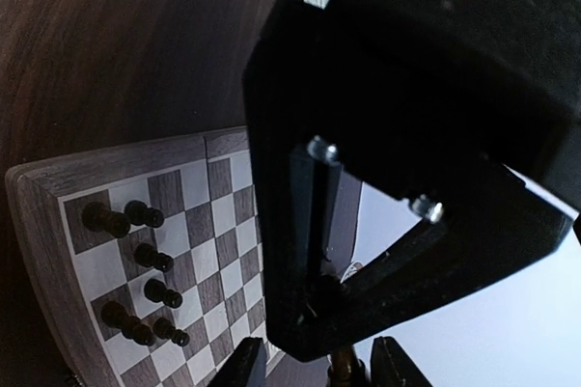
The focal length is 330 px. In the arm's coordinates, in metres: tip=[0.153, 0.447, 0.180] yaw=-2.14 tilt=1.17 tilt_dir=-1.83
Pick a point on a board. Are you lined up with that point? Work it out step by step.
Board: pixel (194, 177)
Spot straight below the gripper: (318, 354)
Error right in the picture: about 0.093 m (measured in the arm's xy plane; from this camera angle, the point appears left of the landing spot)
Error up in the picture: about 0.040 m
Picture right, in the arm's axes = (cos(yaw), sin(yaw)) = (cos(-2.14), sin(-2.14)) = (-0.539, -0.842)
Picture up, in the arm's axes = (-sin(yaw), cos(yaw)) = (0.842, -0.539)
Move = error right * picture right + error up * picture up = 0.093 * (-0.539, -0.842) + 0.040 * (0.842, -0.539) = (-0.016, -0.100) m
Target = tip + move = (0.153, 0.447) + (-0.016, -0.100) = (0.137, 0.347) m
Distance to move = sqrt((-0.016)^2 + (-0.100)^2) = 0.101 m
Lined up (within 0.02 m)? 0.101 >= 0.02, so no
